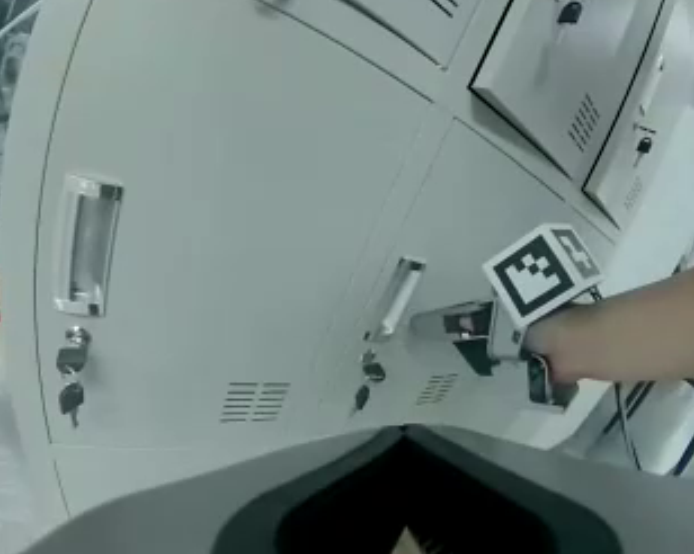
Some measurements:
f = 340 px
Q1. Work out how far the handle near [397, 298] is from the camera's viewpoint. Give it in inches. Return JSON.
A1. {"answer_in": 14.6}

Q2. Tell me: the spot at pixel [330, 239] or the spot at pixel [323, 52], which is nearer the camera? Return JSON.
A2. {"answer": "spot at pixel [323, 52]"}

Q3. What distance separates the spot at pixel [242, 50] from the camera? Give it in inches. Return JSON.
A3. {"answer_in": 7.9}

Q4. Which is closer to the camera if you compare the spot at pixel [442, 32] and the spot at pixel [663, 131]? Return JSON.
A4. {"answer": "spot at pixel [442, 32]"}

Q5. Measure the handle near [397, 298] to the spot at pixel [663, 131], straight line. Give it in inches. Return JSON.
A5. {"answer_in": 25.5}

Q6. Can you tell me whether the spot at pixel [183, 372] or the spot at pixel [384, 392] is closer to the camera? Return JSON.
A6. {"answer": "spot at pixel [183, 372]"}

